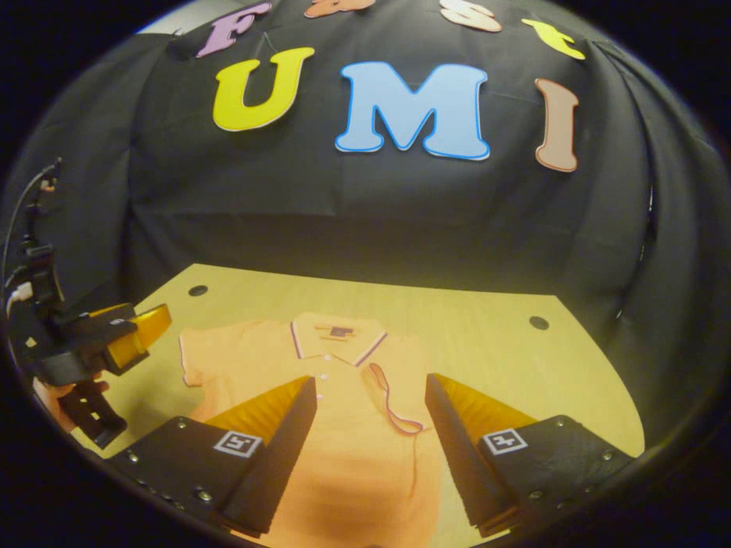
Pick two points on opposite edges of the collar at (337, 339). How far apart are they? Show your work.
Actual size ≈ 15.9 cm
Edge pixels: (292, 334), (379, 344)
Size in the image = √((379 - 292)² + (344 - 334)²) = 88 px
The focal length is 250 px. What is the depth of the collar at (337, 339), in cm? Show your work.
Distance from the camera = focal length × actual size / size in the image = 250 × 15.9 / 88 = 45.2 cm
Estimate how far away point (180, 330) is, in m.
0.396
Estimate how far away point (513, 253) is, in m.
0.584
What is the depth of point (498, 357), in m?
0.398
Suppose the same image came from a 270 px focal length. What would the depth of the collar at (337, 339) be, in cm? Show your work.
Distance from the camera = focal length × actual size / size in the image = 270 × 15.9 / 88 = 48.8 cm
